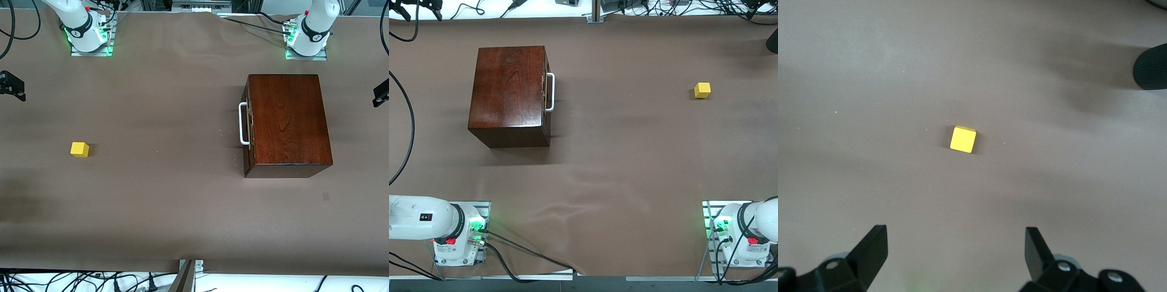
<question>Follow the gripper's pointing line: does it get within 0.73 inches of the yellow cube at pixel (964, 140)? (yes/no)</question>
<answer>No</answer>
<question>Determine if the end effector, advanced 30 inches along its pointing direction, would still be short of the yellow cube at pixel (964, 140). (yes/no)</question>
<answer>No</answer>
